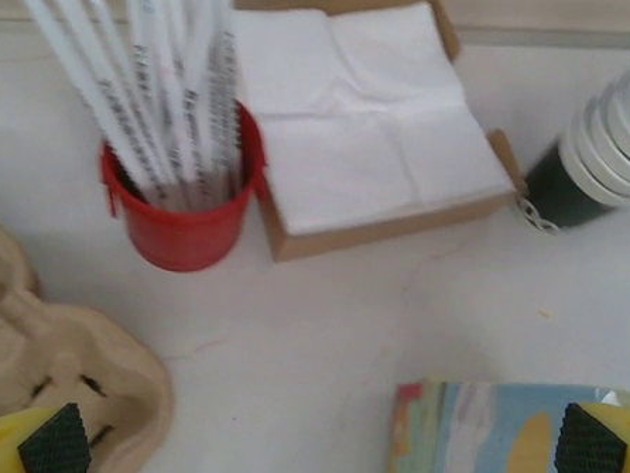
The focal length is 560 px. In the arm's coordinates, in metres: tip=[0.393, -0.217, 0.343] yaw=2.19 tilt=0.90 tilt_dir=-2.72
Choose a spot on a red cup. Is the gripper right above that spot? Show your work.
Red cup: at (178, 240)
Going straight down, the gripper lands at: (209, 467)
Offset right in the image ≈ -0.034 m
Offset up in the image ≈ 0.136 m
Image right, in the arm's axes = (cos(yaw), sin(yaw)) = (cos(2.19), sin(2.19)) = (-0.580, 0.814)
Image up, in the arm's axes = (-sin(yaw), cos(yaw)) = (-0.814, -0.580)
Move = offset right × image right + offset up × image up = -0.034 × (-0.580, 0.814) + 0.136 × (-0.814, -0.580) = (-0.091, -0.107) m
New position = tip + move = (0.393, -0.217) + (-0.091, -0.107) = (0.302, -0.324) m
Length of the move = √((-0.091)² + (-0.107)²) = 0.140 m
Lined up (within 0.02 m)? 0.140 ≥ 0.02, so no
